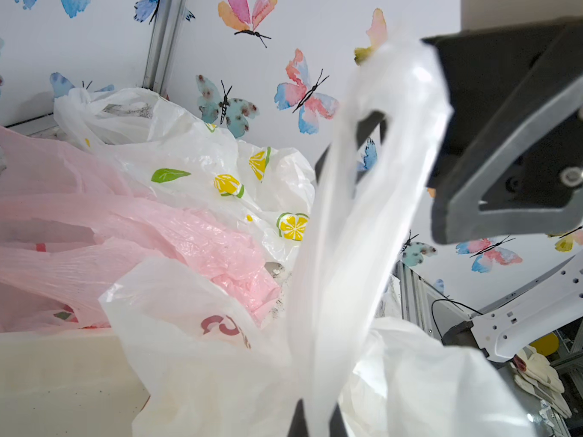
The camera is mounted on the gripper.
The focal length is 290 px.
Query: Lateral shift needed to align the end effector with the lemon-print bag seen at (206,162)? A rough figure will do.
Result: Close to 15 cm left.
